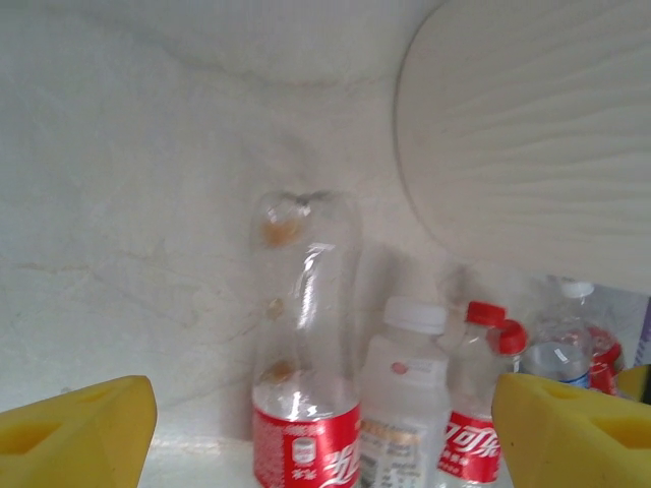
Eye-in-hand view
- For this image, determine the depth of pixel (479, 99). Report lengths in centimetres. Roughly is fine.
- about 23 cm
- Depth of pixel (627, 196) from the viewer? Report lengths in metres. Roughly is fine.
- about 0.18 m
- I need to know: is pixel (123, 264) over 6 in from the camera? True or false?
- true
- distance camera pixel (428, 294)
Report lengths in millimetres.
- about 329 mm
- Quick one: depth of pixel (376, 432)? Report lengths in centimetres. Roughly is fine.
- about 25 cm
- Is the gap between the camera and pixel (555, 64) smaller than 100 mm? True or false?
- false
